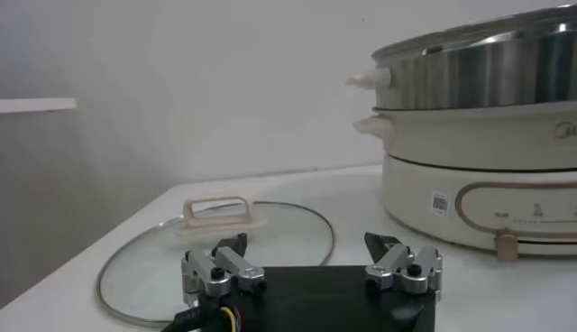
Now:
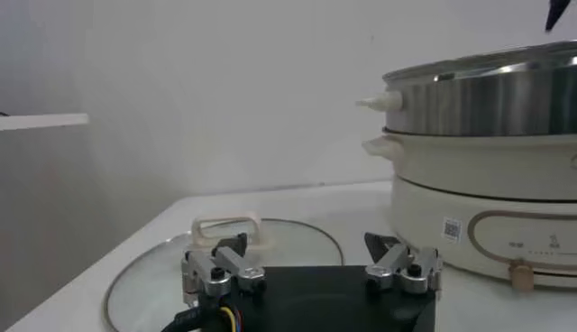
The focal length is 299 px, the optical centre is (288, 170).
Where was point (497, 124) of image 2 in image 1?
[484, 95]
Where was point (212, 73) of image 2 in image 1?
[202, 57]
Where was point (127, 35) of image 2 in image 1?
[114, 19]
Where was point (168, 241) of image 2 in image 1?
[160, 225]
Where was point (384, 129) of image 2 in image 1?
[374, 108]
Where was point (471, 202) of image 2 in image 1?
[459, 175]
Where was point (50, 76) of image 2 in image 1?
[35, 62]
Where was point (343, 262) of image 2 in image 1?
[333, 242]
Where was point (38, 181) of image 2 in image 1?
[28, 170]
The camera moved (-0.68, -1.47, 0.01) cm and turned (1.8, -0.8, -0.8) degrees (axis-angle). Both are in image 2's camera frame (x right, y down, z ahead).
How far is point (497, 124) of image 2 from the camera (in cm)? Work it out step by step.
In image 1: (484, 95)
Lens distortion: small
Without the rotation = (484, 95) rotated by (-1.8, 0.8, 0.8) degrees = (490, 107)
Shift in y = 107 − 124 = -17 px
Pixels from centre = 107 − 170 = -63 px
Depth = (focal length × move down − pixels from centre × move ahead) / shift = (299 × (-1.47) − (-63) × 0.01) / (-17) = (-439.53 − (-0.63)) / (-17) = -438.9 / (-17) = 25.8 cm
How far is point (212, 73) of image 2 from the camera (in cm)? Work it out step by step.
In image 1: (202, 57)
Lens distortion: small
Without the rotation = (202, 57) rotated by (-1.8, 0.8, 0.8) degrees = (209, 67)
Shift in y = 67 − 73 = -6 px, too small to triangulate
Depth ≈ 69.5 cm
